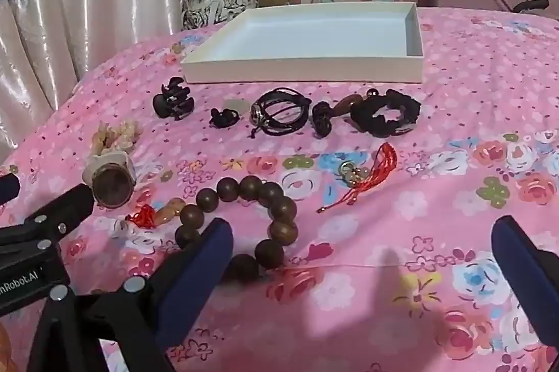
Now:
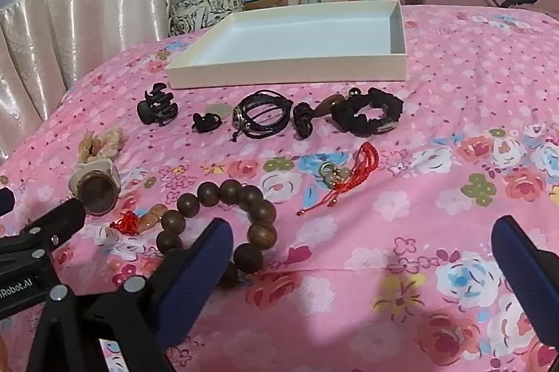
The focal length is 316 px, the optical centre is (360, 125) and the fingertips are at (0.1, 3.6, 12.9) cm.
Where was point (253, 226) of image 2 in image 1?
[275, 222]
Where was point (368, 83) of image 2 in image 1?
[385, 84]
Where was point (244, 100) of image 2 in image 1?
[262, 97]
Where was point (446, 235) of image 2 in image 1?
[462, 235]
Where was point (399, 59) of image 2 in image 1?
[416, 62]
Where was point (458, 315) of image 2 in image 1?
[473, 312]
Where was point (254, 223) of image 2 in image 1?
[276, 220]
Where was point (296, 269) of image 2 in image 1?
[317, 265]
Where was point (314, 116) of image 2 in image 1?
[332, 115]
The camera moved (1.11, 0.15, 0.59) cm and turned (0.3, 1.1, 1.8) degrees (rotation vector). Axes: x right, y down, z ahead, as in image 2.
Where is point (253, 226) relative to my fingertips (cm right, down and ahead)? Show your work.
In image 1: (275, 222)
Lens distortion: too large to triangulate
Estimated depth ≈ 18.9 cm
Right of the camera ≈ -6.9 cm
Down from the camera ≈ 6.5 cm
From the fingertips = (right, down, depth) − fingertips = (-6.9, 6.5, 18.9) − (0.1, 3.6, 12.9) = (-7.0, 2.9, 6.0) cm
Between the fingers? no
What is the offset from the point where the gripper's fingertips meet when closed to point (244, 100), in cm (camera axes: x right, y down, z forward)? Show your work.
In image 1: (262, 97)
Lens distortion: too large to triangulate
Estimated depth ≈ 32.2 cm
Right of the camera ≈ -12.4 cm
Down from the camera ≈ -2.7 cm
From the fingertips = (right, down, depth) − fingertips = (-12.4, -2.7, 32.2) − (0.1, 3.6, 12.9) = (-12.5, -6.3, 19.3) cm
Between the fingers? no
